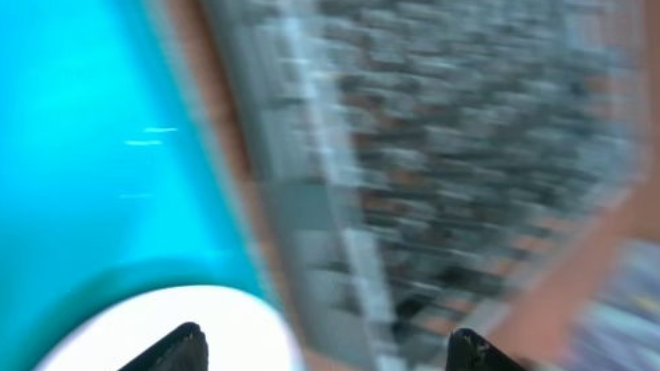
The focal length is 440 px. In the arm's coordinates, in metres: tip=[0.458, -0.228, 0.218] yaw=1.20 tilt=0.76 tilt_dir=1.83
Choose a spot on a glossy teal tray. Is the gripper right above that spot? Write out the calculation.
Glossy teal tray: pixel (67, 216)
Where the gripper would land: (111, 232)
Error right in the picture ≈ -0.024 m
Error up in the picture ≈ 0.011 m
Picture right, in the arm's axes = (cos(yaw), sin(yaw)) = (cos(1.20), sin(1.20)) = (0.362, 0.932)
Picture up, in the arm's axes = (-sin(yaw), cos(yaw)) = (-0.932, 0.362)
Move = error right × picture right + error up × picture up = -0.024 × (0.362, 0.932) + 0.011 × (-0.932, 0.362) = (-0.019, -0.018) m
New position = tip + move = (0.458, -0.228) + (-0.019, -0.018) = (0.439, -0.246) m
Length of the move = √((-0.019)² + (-0.018)²) = 0.026 m
Lined up (within 0.02 m)? 0.026 ≥ 0.02, so no
